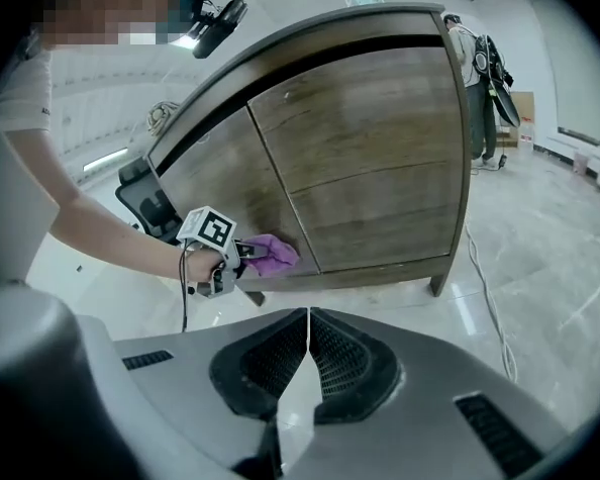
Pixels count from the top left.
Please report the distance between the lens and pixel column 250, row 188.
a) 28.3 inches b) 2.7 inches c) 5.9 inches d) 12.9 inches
d)
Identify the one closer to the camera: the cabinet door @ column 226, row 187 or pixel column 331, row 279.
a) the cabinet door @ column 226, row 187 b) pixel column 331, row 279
a)
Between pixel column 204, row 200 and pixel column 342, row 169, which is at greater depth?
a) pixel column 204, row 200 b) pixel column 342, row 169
a)
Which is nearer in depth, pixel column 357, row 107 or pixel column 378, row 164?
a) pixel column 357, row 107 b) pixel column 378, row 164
a)
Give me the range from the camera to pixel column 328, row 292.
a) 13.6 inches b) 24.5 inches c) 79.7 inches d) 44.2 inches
b)
